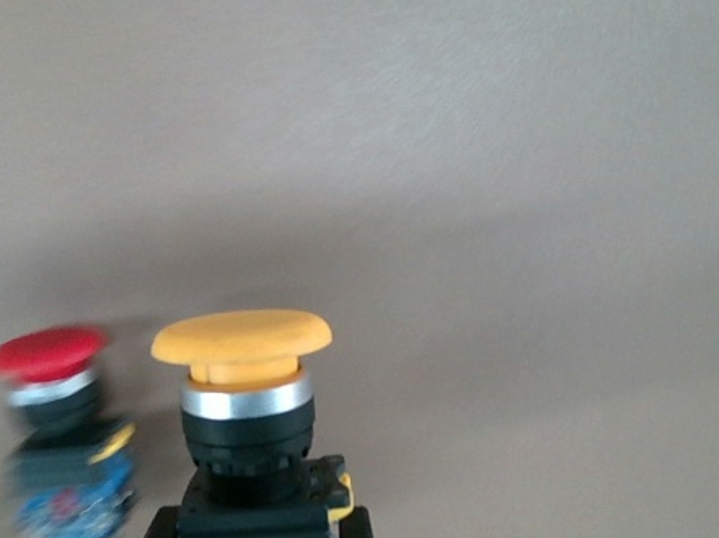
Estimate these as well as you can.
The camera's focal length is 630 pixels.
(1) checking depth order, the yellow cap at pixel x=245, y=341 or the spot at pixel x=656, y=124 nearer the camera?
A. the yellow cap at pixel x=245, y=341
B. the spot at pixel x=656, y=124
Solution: A
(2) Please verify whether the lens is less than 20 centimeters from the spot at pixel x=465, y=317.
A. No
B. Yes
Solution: A
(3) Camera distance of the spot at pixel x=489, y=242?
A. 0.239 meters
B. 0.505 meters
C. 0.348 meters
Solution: A
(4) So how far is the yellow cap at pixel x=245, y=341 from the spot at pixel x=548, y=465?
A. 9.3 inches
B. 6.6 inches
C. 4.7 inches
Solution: B
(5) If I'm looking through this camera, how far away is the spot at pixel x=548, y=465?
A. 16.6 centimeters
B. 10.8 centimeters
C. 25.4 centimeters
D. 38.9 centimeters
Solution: C
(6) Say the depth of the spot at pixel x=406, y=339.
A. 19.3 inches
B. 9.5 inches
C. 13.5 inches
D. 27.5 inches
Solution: B
